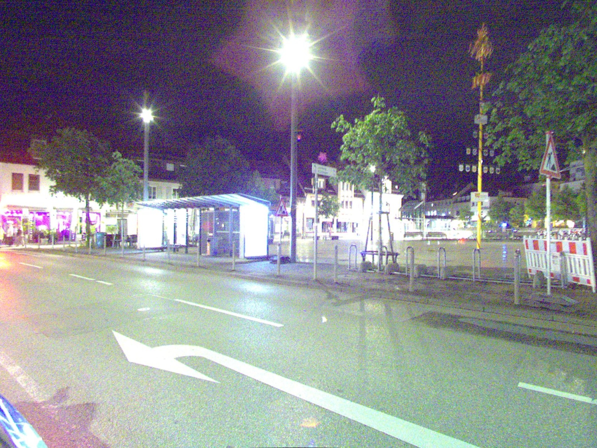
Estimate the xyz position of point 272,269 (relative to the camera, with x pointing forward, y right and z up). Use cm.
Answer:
(1225, -85, -145)

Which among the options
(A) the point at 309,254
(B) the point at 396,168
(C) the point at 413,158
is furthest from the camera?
(A) the point at 309,254

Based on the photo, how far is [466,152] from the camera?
22676 mm

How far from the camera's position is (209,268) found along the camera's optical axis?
12.7 m

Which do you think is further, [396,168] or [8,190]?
[8,190]

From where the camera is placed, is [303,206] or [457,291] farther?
[303,206]

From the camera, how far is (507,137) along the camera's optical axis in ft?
29.4

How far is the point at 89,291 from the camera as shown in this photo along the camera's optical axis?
331 inches

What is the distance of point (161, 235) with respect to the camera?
20.7 meters

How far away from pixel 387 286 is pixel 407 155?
4921mm

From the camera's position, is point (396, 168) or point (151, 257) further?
point (151, 257)

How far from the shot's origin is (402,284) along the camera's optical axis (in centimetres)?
905

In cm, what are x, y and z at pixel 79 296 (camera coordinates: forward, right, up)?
(779, -457, -147)

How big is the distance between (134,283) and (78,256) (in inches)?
467

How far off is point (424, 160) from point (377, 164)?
5.91 ft

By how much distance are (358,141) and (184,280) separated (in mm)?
6636

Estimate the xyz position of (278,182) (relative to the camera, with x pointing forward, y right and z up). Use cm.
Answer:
(5118, -278, 561)

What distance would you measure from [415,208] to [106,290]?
42.6 m

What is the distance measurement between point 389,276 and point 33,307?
808 centimetres

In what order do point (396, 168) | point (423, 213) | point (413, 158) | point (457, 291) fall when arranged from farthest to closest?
point (423, 213)
point (396, 168)
point (413, 158)
point (457, 291)

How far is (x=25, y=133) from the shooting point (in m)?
35.6

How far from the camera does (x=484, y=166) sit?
2309 cm

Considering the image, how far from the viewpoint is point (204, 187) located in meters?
32.6
